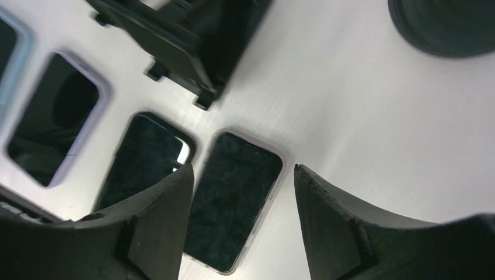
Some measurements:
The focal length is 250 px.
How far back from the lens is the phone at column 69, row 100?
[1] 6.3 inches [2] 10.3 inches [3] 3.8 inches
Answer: 2
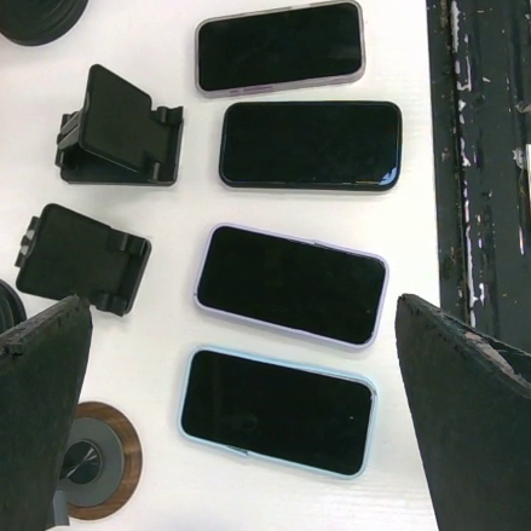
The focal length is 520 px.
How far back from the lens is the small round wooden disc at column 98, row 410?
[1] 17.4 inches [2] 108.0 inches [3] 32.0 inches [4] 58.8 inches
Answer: 1
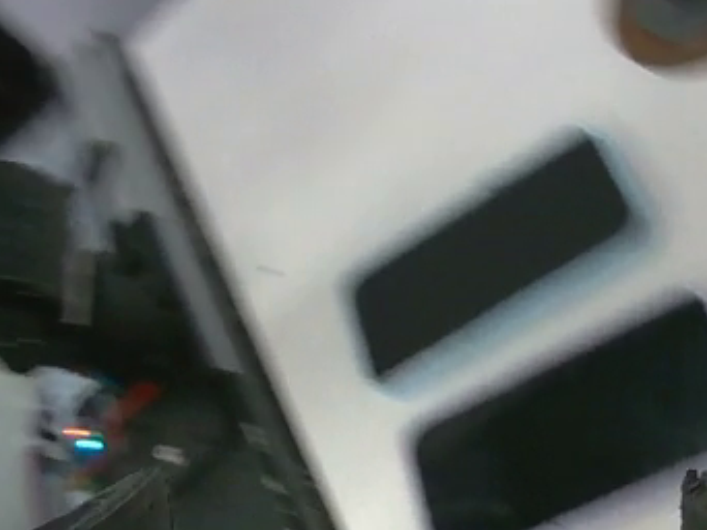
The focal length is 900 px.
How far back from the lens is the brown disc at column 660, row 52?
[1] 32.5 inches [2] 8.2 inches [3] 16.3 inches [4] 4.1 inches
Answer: 3
